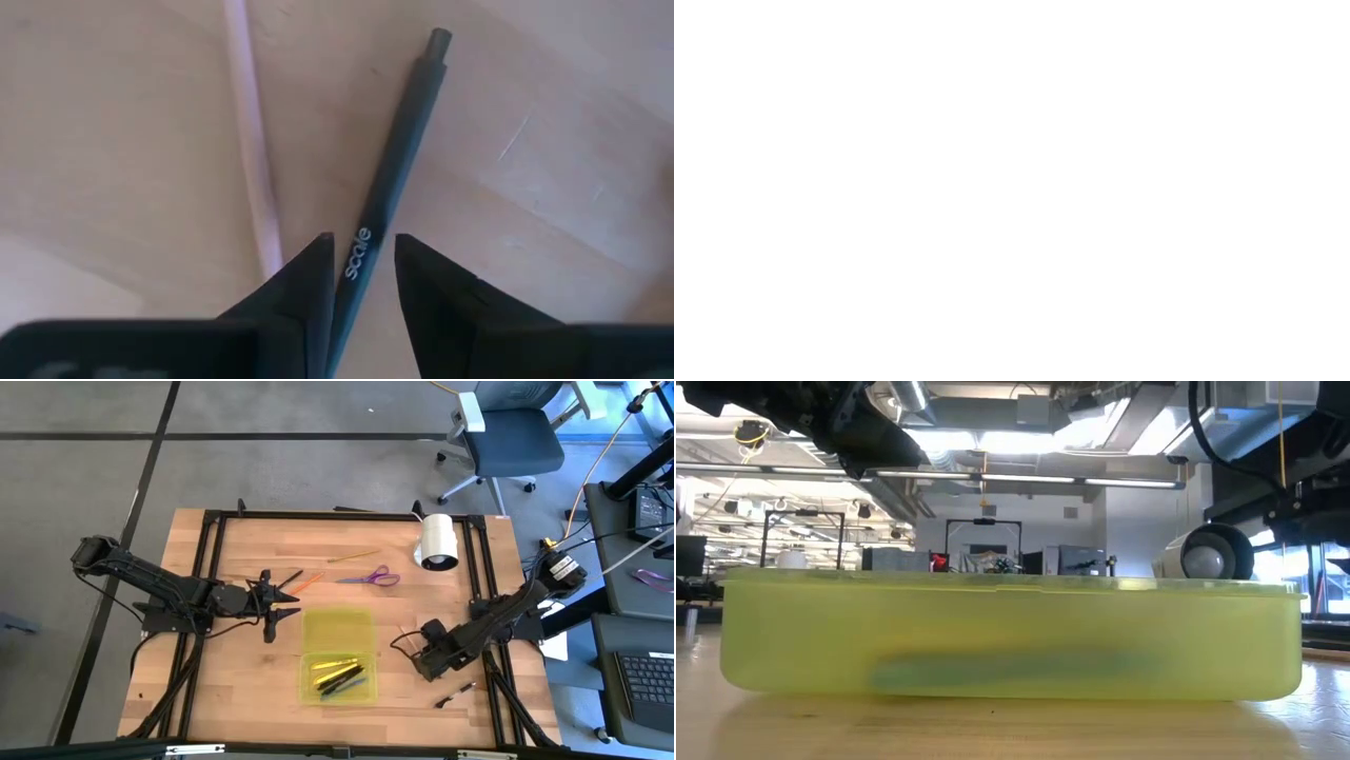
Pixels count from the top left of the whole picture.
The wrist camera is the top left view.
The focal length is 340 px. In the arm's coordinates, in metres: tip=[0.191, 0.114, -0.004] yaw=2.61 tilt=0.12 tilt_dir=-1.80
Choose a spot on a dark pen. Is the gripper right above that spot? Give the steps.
Dark pen: pixel (384, 174)
Spot straight below the gripper: (368, 241)
Gap right in the image: about 0.005 m
Gap up in the image: about 0.021 m
Image right, in the arm's axes = (cos(yaw), sin(yaw)) = (cos(2.61), sin(2.61)) = (-0.862, 0.507)
Image up, in the arm's axes = (-sin(yaw), cos(yaw)) = (-0.507, -0.862)
Move = gap right * image right + gap up * image up = 0.005 * (-0.862, 0.507) + 0.021 * (-0.507, -0.862) = (-0.015, -0.016) m
Goal = tip + move = (0.191, 0.114) + (-0.015, -0.016) = (0.176, 0.098) m
Length of the move = sqrt((-0.015)^2 + (-0.016)^2) = 0.022 m
Lined up (within 0.02 m)? 0.022 >= 0.02, so no
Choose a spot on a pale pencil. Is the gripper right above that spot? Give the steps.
Pale pencil: pixel (253, 138)
Spot straight below the gripper: (368, 241)
Gap right in the image: about -0.038 m
Gap up in the image: about 0.032 m
Image right, in the arm's axes = (cos(yaw), sin(yaw)) = (cos(2.61), sin(2.61)) = (-0.862, 0.507)
Image up, in the arm's axes = (-sin(yaw), cos(yaw)) = (-0.507, -0.862)
Move = gap right * image right + gap up * image up = -0.038 * (-0.862, 0.507) + 0.032 * (-0.507, -0.862) = (0.017, -0.047) m
Goal = tip + move = (0.191, 0.114) + (0.017, -0.047) = (0.208, 0.067) m
Length of the move = sqrt(0.017^2 + (-0.047)^2) = 0.050 m
Lined up (within 0.02 m)? 0.050 >= 0.02, so no
